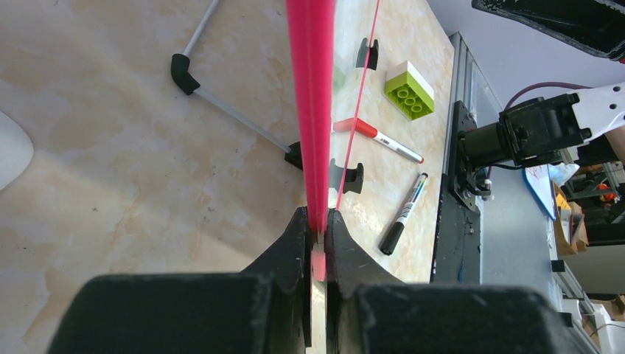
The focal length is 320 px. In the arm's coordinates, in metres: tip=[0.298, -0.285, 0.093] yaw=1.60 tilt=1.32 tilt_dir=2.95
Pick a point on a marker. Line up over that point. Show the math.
Marker: at (389, 243)
Where the gripper would land: (234, 240)
Gap right in the image ~ 0.166 m
Gap up in the image ~ 0.018 m
Image right, in the arm's axes = (cos(yaw), sin(yaw)) = (cos(1.60), sin(1.60)) = (-0.029, 1.000)
Image up, in the arm's axes = (-sin(yaw), cos(yaw)) = (-1.000, -0.029)
Move = gap right * image right + gap up * image up = 0.166 * (-0.029, 1.000) + 0.018 * (-1.000, -0.029) = (-0.023, 0.165) m
Goal = tip + move = (0.298, -0.285) + (-0.023, 0.165) = (0.275, -0.120) m
Length of the move = sqrt((-0.023)**2 + 0.165**2) = 0.167 m
Lined up to begin with (within 0.02 m)? 0.167 >= 0.02, so no
